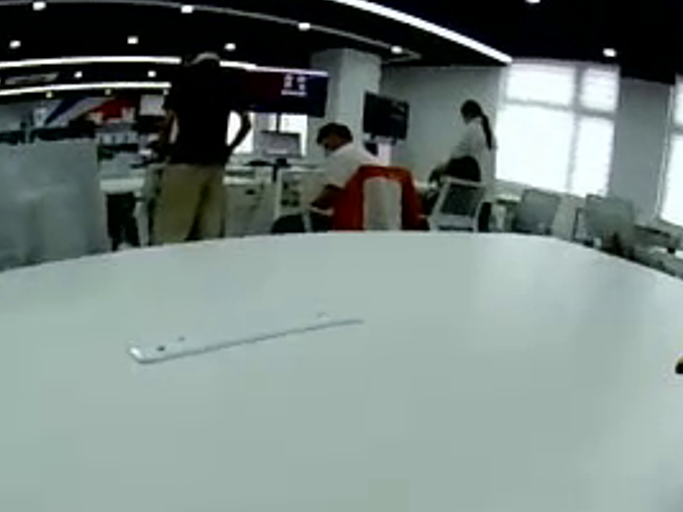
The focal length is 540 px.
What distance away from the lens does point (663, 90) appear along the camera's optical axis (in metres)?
5.200

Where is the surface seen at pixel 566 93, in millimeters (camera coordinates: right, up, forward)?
(2681, 2176, 6149)

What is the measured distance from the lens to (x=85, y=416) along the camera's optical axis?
0.432 metres

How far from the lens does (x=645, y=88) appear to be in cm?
537.5

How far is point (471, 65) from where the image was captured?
23.307 ft

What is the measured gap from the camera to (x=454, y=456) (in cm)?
39.7

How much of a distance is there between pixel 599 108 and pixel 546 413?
6355 millimetres

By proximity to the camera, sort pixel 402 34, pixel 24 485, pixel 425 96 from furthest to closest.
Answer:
pixel 425 96
pixel 402 34
pixel 24 485

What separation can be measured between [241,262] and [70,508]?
0.752 m

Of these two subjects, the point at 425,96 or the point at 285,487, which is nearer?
the point at 285,487

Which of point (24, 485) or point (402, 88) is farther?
point (402, 88)

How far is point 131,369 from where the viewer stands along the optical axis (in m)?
0.533

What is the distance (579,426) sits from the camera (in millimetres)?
459

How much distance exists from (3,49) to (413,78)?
5543mm

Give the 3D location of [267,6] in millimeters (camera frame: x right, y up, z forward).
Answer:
(-812, 2956, 5800)

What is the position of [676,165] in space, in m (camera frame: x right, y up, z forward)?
(3.561, 1.263, 5.111)

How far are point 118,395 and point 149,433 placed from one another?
3.34 inches

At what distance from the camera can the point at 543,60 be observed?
20.951ft

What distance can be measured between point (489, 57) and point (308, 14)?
2358mm

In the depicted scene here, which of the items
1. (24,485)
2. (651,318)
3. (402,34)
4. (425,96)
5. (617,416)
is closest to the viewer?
(24,485)

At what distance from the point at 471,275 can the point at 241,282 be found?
0.454m

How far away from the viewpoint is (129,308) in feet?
2.445
